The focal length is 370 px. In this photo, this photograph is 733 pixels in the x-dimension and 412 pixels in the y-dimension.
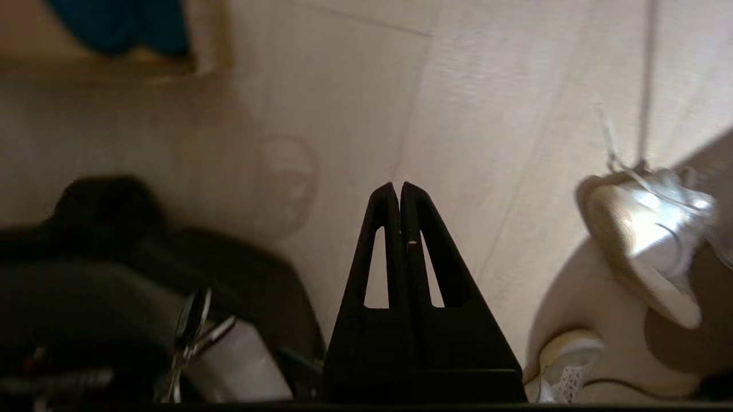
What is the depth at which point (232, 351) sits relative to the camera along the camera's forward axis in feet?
1.220

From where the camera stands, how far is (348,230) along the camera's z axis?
0.615 m

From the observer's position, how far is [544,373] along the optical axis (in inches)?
28.58

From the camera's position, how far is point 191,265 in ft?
1.264

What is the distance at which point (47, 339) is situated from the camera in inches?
14.96

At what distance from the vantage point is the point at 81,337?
37.9cm

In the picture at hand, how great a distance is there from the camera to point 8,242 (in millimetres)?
359

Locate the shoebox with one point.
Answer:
[206, 40]

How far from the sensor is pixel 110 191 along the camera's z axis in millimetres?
496
